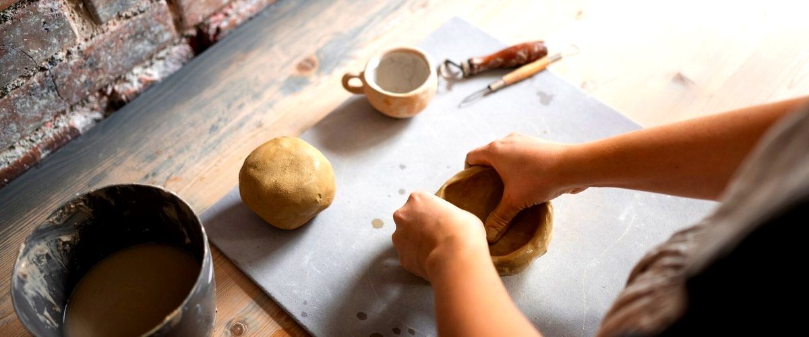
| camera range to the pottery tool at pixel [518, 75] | 96 centimeters |
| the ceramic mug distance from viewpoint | 95 centimeters |
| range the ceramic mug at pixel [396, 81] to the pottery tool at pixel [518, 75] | 15 centimeters |
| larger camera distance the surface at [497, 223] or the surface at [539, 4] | the surface at [539, 4] |
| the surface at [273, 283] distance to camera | 80 centimeters |
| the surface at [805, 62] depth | 99 centimeters |
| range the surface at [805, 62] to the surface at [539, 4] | 34 centimeters |
